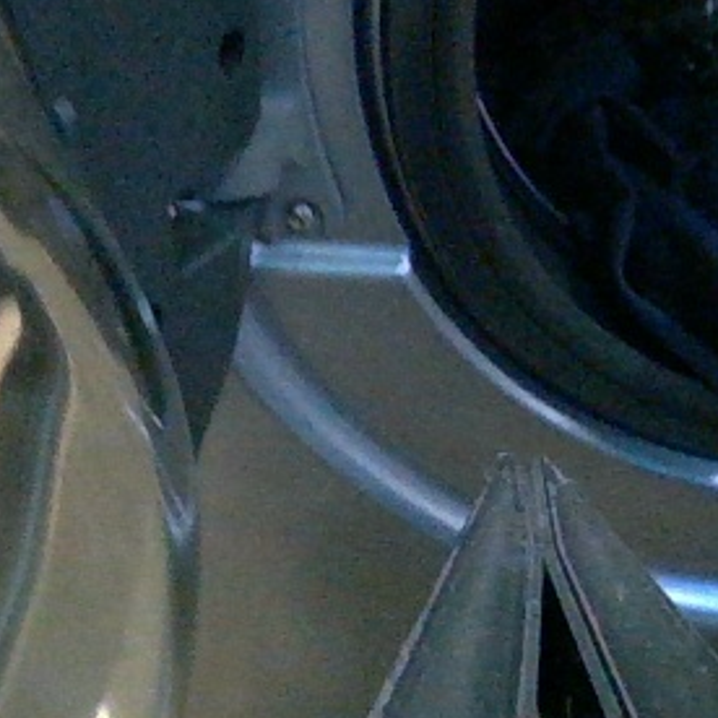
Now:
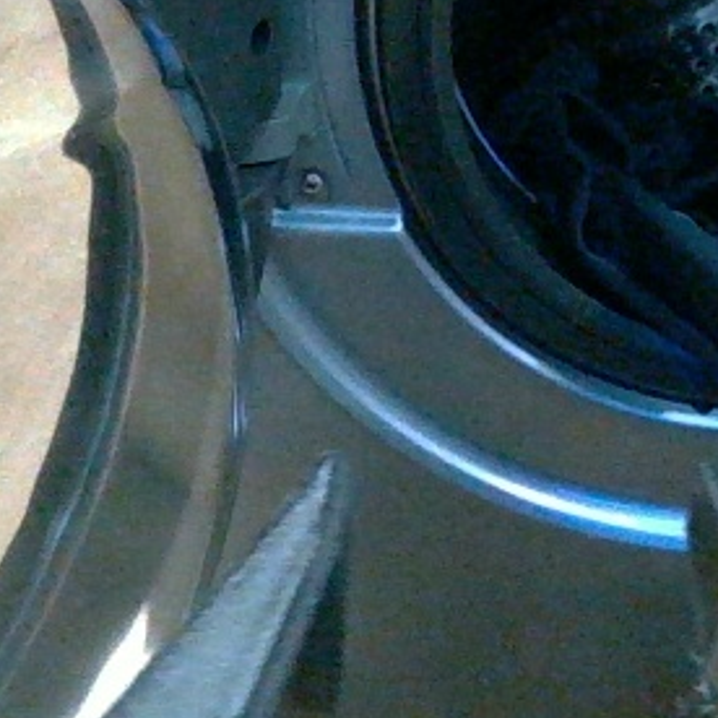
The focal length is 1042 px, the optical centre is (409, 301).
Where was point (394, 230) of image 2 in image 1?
[399, 270]
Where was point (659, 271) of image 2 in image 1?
[714, 319]
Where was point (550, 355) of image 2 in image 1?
[580, 411]
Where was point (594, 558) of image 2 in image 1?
hidden
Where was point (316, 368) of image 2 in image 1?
[304, 426]
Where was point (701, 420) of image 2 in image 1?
out of view
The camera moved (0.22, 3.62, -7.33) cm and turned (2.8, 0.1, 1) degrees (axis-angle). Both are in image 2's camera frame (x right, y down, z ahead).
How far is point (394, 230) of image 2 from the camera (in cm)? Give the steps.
In image 1: (399, 270)
Lens distortion: small
Without the rotation = (399, 270) rotated by (-2.8, -0.1, -1) degrees = (397, 321)
Shift in y = 321 - 230 = 91 px
Pixels from centre = 321 - 301 = 20 px
Depth = (focal length × move down - pixels from centre × move ahead) / shift = (1042 × 3.62 - 20 × (-7.33)) / 91 = (3772.04 - (-146.6)) / 91 = 3918.64 / 91 = 43.1 cm
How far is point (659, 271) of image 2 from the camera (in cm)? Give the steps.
In image 1: (714, 319)
Lens distortion: small
Without the rotation = (714, 319) rotated by (-2.8, -0.1, -1) degrees = (713, 365)
Shift in y = 365 - 271 = 94 px
Pixels from centre = 365 - 301 = 64 px
Depth = (focal length × move down - pixels from centre × move ahead) / shift = (1042 × 3.62 - 64 × (-7.33)) / 94 = (3772.04 - (-469.12)) / 94 = 4241.16 / 94 = 45.1 cm
